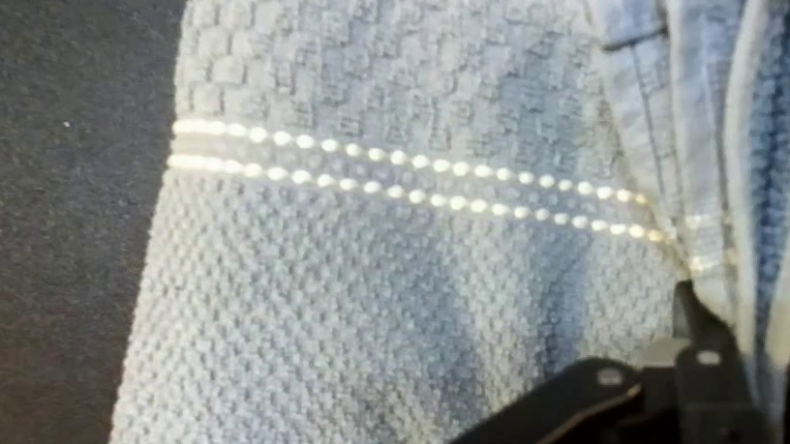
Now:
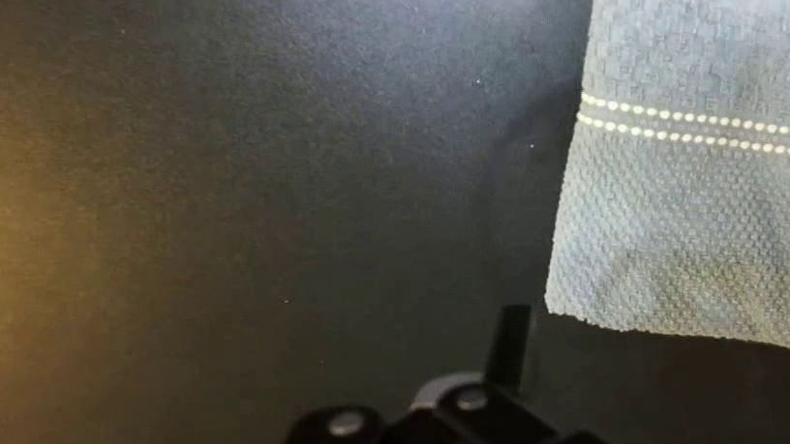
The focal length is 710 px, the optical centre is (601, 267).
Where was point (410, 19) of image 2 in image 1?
out of view
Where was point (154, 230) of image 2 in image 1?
out of view
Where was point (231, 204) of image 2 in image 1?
out of view
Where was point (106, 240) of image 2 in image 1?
out of view
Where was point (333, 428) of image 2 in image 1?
on the gripper
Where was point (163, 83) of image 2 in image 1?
out of view
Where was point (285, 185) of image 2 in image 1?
out of view
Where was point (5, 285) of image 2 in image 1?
out of view
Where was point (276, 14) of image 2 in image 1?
out of view
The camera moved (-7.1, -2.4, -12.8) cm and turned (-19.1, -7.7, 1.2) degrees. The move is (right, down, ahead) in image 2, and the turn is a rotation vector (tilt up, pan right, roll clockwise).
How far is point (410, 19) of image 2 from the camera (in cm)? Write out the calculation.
Match in image 1: out of view, so can't triangulate
Depth ≈ 31.2 cm
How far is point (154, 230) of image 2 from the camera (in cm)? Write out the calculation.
Match in image 1: out of view, so can't triangulate
Depth ≈ 34.2 cm
